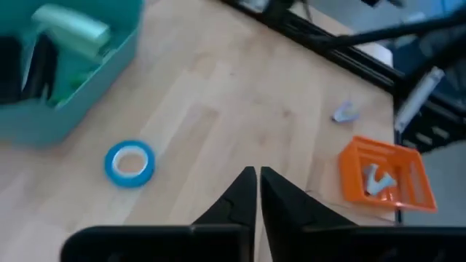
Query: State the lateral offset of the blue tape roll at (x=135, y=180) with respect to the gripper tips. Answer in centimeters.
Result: Left: 14.0 cm
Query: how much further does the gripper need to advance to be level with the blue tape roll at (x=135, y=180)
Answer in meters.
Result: About 0.167 m
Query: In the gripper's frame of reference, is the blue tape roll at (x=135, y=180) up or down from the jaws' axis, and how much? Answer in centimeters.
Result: Down: 10.5 cm
